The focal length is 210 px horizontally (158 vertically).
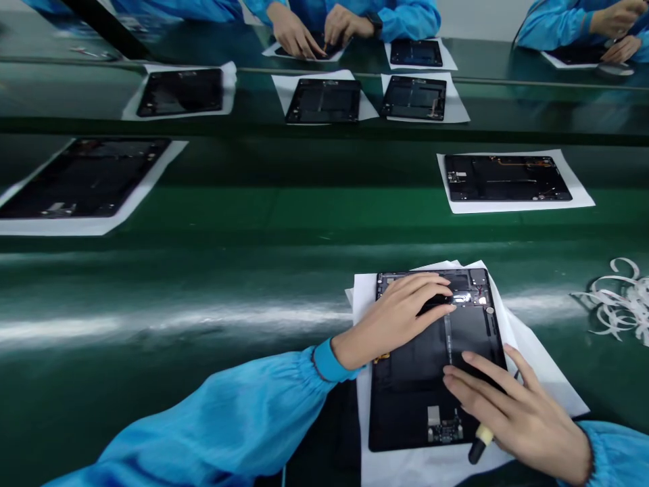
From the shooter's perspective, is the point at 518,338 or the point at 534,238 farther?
the point at 534,238

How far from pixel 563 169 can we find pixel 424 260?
397 millimetres

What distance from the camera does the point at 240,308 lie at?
0.365m

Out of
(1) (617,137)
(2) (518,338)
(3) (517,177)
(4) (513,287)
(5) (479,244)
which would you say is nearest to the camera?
(2) (518,338)

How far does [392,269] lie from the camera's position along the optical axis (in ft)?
1.000

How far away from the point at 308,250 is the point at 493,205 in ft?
1.065

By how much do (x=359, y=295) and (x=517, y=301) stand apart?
0.722 ft

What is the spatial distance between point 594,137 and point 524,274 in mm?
1231

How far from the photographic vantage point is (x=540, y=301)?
0.200 m

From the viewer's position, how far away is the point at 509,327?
0.199m

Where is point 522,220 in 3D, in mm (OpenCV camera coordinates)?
(315, -55, 261)

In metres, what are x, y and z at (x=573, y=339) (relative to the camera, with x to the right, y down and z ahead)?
(0.297, 0.173, 0.166)

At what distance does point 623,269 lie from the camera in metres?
0.160

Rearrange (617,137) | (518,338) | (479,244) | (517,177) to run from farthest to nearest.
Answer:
(617,137), (517,177), (479,244), (518,338)

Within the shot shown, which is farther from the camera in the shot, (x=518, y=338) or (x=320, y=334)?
(x=320, y=334)

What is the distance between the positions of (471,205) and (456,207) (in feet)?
0.094

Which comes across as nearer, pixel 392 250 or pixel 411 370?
pixel 411 370

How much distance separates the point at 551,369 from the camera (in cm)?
16.4

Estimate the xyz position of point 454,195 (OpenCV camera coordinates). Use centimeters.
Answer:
(21.5, -11.6, 32.7)

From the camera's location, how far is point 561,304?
188 mm

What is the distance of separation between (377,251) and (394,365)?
0.194 metres

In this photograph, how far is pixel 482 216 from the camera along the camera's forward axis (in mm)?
291

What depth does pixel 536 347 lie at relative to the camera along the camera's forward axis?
178mm
